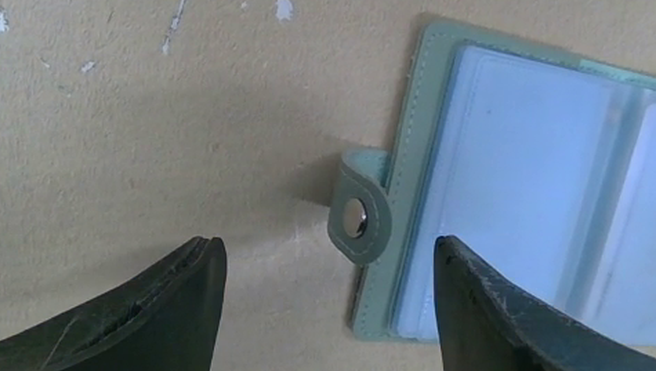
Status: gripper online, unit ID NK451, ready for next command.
Q: The card holder at (537, 188) is how far from the camera, in cm?
A: 19.2
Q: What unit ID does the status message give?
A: NK451
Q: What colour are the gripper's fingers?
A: Black
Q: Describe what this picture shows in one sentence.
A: An open grey-green holder with clear plastic pockets and a snap-fastener strap lies on a worn tan surface, with two gripper fingers at the bottom of the view.
